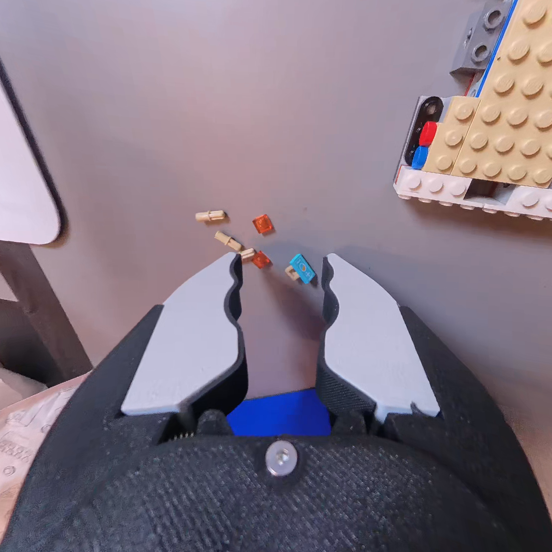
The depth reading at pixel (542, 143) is 8.6 cm.
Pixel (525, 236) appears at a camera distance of 11.8 cm.
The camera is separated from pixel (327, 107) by 11.3 cm.
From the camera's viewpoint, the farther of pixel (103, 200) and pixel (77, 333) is pixel (77, 333).
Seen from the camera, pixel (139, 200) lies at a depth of 16.0 cm.
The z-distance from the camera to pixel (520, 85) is 8.1 cm.
